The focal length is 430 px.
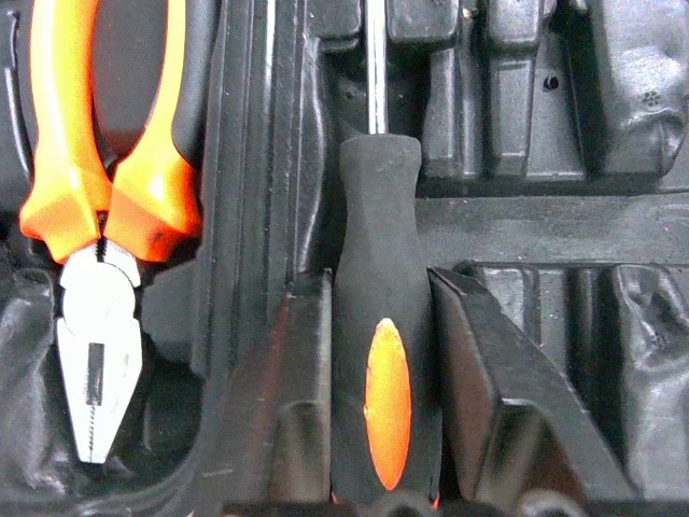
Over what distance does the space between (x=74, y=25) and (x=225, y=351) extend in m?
0.097

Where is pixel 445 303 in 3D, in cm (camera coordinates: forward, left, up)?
(8.0, -1.9, -0.8)

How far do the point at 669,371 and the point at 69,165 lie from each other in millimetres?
141

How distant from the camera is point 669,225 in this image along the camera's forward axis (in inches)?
3.92

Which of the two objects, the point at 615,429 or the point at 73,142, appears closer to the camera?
the point at 615,429

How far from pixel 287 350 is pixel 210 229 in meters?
0.041

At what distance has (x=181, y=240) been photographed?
10.6cm

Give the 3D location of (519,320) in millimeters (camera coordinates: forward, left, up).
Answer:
(93, -39, -13)

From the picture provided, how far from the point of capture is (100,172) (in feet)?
0.355

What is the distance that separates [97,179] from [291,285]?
6.0cm

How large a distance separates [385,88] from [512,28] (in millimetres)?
31

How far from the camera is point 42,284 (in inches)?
4.37

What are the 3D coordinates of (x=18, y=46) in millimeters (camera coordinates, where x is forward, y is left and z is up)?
(113, 87, 58)

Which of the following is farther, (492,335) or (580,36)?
(580,36)

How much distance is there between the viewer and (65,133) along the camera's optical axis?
0.348ft

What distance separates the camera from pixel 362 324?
7.7 centimetres

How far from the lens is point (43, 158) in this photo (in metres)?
0.106

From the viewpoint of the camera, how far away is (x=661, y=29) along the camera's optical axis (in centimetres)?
9.1

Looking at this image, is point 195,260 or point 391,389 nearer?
point 391,389

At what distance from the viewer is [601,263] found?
0.096m

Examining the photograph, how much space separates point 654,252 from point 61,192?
14.4cm
